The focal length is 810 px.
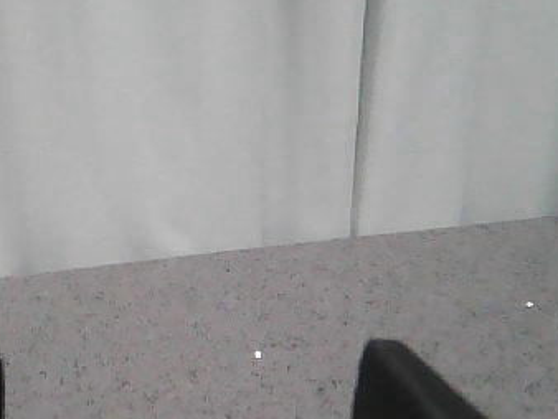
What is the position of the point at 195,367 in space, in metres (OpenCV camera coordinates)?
(-0.050, 0.094, 0.490)

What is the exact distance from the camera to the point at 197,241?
0.607 m

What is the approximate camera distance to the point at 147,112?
0.550 m

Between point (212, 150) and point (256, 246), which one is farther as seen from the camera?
point (256, 246)

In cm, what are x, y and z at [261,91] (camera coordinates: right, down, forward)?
(-1.2, -8.3, 57.3)

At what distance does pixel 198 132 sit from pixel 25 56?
0.129 m

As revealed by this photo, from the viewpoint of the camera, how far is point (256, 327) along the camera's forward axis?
0.529 metres

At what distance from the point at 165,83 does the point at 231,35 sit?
5.5 cm

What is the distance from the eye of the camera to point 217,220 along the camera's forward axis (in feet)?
1.980

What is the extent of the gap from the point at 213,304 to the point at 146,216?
0.290 feet

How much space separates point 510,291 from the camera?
590 mm

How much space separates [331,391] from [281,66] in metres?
0.226

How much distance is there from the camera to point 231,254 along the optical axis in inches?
23.83

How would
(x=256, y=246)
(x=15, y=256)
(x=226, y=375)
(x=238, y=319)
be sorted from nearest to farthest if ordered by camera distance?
1. (x=226, y=375)
2. (x=238, y=319)
3. (x=15, y=256)
4. (x=256, y=246)

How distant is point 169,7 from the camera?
0.516 metres

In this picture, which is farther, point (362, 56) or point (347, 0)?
point (362, 56)

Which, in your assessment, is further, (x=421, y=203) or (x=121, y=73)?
(x=421, y=203)

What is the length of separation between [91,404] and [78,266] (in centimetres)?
15.3

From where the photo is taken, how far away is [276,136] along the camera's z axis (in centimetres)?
59.9

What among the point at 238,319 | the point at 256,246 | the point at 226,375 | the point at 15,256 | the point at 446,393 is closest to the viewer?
the point at 446,393

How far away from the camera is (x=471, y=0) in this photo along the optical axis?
58.3 centimetres

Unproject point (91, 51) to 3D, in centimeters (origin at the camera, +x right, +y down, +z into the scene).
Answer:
(-12.4, -10.5, 52.7)

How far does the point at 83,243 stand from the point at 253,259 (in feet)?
0.412
